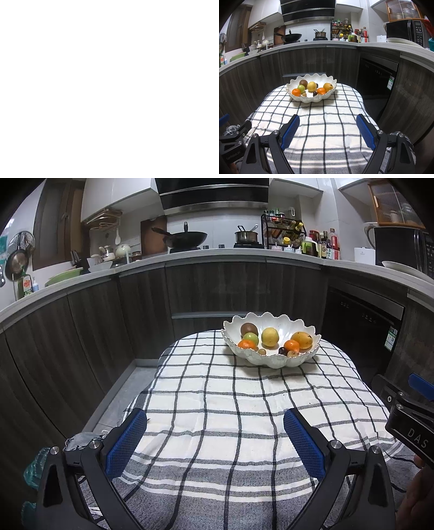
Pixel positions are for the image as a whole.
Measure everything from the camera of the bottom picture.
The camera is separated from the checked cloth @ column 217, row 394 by 33.4 cm.
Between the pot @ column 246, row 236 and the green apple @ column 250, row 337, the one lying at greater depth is the pot.
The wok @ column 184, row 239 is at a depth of 89.1 cm.
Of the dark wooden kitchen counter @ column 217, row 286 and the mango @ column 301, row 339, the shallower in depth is the mango.
